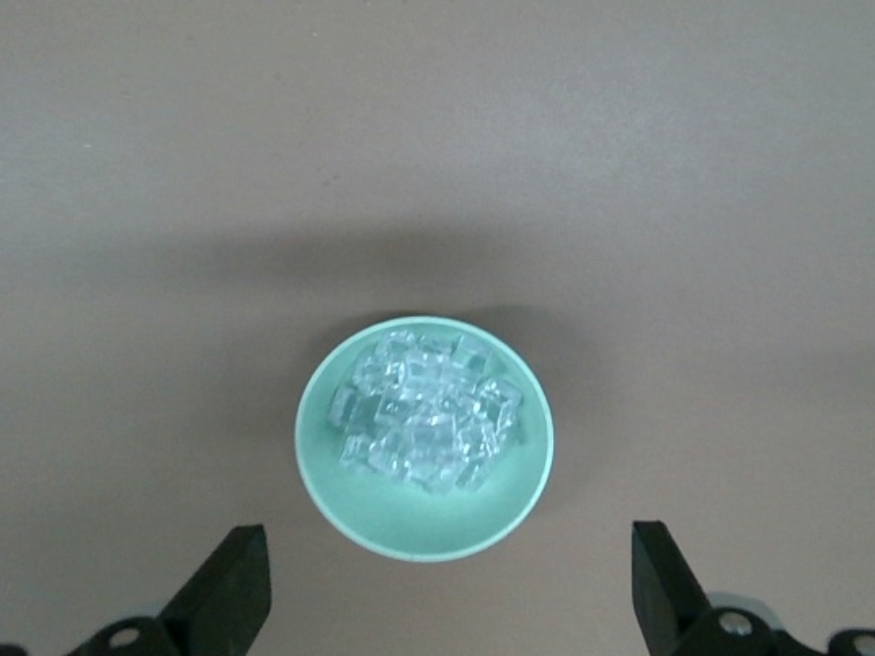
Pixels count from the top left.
**For alignment with the green bowl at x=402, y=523, would you move the gripper left or right? Tell me briefly.**
Left.

**Is the green bowl still farther away than 30 cm along the line the tool tip is pointing? Return a boolean.**
False

